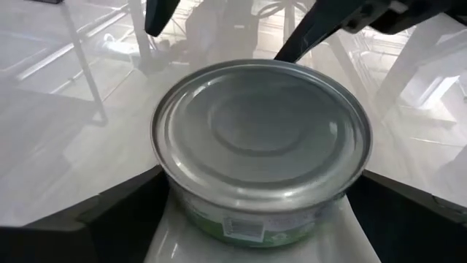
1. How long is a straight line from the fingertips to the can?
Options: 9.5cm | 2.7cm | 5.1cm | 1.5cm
2.7cm
